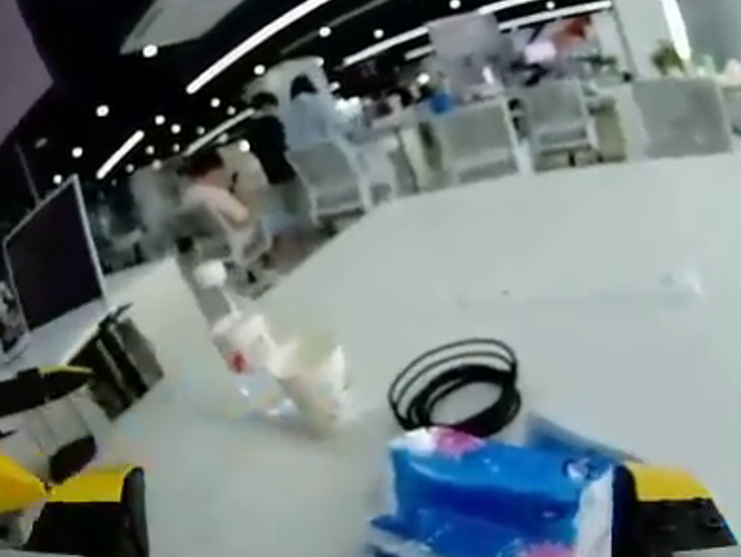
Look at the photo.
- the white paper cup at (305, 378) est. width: 5.5 cm.
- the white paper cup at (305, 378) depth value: 33.0 cm.
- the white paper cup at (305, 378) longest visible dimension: 8.9 cm.
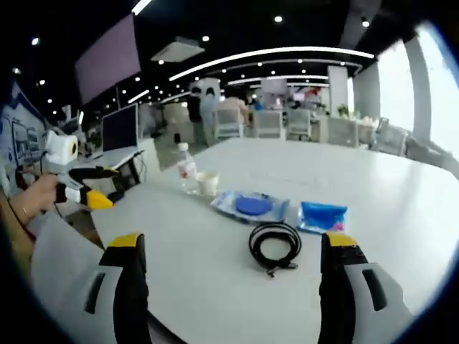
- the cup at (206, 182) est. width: 5.7 cm.
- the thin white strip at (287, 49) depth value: 280.0 cm.
